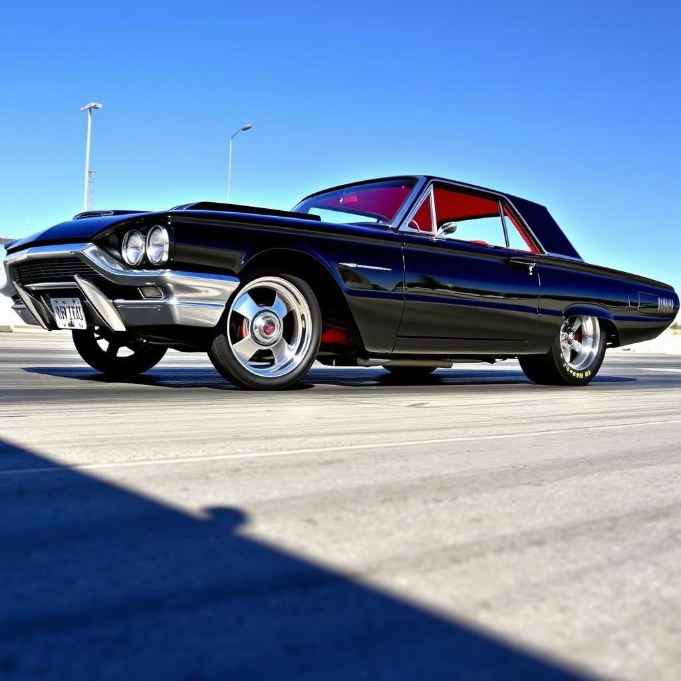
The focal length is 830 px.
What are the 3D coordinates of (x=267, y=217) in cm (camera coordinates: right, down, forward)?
(-45, -75, 508)

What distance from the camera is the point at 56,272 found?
5023mm

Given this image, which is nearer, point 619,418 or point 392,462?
point 392,462

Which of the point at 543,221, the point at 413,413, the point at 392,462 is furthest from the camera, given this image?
the point at 543,221

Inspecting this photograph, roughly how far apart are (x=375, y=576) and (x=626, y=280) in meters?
6.76

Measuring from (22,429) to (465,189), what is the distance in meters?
4.56

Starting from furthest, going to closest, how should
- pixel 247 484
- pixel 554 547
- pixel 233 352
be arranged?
pixel 233 352, pixel 247 484, pixel 554 547

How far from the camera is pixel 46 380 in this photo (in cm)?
564

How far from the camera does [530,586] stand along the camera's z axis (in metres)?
1.46

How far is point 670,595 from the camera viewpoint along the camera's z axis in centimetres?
147

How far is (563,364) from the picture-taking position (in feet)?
23.5

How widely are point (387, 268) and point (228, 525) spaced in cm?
387

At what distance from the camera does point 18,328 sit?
1888cm

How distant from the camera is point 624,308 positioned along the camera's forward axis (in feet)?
24.7

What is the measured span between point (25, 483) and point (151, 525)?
0.58 meters

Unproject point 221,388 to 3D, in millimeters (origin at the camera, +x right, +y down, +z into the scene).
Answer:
(-792, 316, 5508)

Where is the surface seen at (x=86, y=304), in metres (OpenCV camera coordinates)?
(-1.50, -0.21, 4.90)

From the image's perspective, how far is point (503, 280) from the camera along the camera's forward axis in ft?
20.9

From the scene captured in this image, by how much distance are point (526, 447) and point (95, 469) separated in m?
1.62

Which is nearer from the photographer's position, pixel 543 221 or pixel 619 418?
pixel 619 418

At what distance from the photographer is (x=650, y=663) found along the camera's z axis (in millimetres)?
1159

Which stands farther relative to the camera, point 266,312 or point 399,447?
point 266,312

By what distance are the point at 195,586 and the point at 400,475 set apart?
3.73 feet
